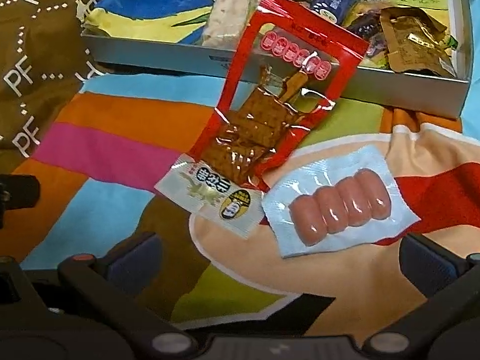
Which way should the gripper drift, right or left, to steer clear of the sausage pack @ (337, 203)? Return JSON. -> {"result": "left"}
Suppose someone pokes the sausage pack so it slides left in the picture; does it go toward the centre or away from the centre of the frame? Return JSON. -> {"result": "toward the centre"}
